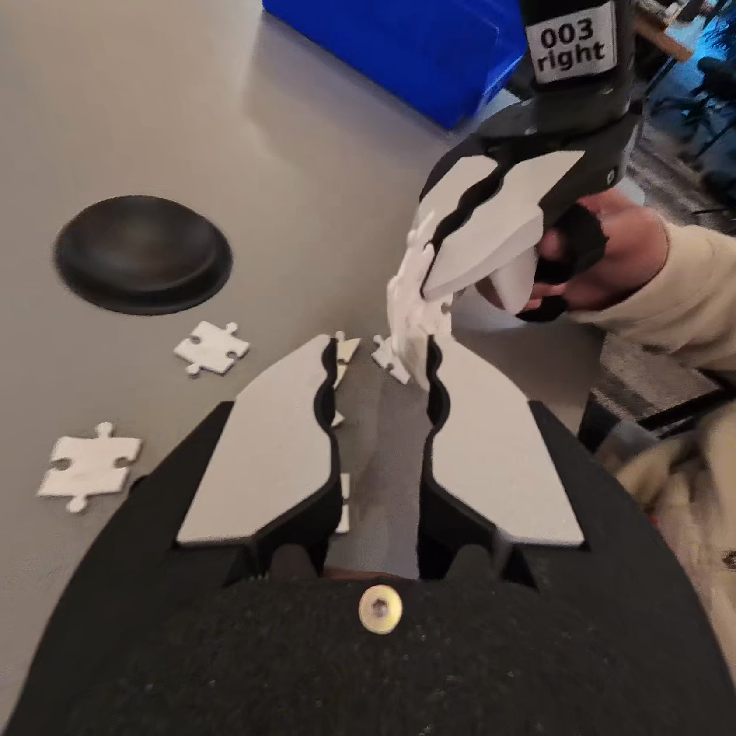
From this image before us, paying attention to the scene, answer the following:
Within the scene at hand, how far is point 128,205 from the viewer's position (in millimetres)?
220

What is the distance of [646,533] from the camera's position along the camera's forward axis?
0.195 feet

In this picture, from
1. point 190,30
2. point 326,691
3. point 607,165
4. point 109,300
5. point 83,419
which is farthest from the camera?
point 190,30

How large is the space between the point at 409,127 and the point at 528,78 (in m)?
0.440

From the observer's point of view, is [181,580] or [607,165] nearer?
[181,580]

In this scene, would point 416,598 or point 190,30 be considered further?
point 190,30

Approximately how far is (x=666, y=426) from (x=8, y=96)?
1021mm

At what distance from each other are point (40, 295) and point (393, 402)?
0.200m

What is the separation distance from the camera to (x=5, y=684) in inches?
5.12

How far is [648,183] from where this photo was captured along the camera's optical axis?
2319 mm

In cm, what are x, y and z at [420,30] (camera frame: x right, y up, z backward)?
(5.6, 34.5, -35.4)

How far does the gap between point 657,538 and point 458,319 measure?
226 mm

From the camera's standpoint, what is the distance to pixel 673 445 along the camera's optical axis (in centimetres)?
31.3

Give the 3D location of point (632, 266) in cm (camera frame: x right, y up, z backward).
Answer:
(15.8, 6.0, -19.9)

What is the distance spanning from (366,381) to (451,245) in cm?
10.9

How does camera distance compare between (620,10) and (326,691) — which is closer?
(326,691)

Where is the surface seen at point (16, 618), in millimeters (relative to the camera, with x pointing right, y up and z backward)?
(-128, -92, -138)

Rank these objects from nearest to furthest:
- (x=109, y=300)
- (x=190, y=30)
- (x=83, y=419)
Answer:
(x=83, y=419), (x=109, y=300), (x=190, y=30)

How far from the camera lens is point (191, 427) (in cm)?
18.5

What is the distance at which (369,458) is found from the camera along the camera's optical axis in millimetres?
203

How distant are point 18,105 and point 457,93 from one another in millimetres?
381

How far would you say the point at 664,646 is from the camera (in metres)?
0.047

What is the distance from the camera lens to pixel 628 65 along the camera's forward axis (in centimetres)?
16.4
